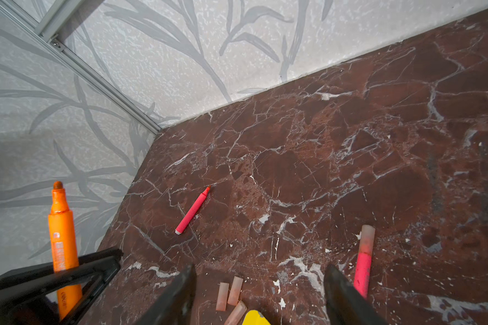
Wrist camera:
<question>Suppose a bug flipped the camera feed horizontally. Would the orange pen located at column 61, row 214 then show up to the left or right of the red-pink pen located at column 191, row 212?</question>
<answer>right</answer>
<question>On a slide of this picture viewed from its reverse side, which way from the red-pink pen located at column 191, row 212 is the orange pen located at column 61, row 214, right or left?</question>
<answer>right</answer>
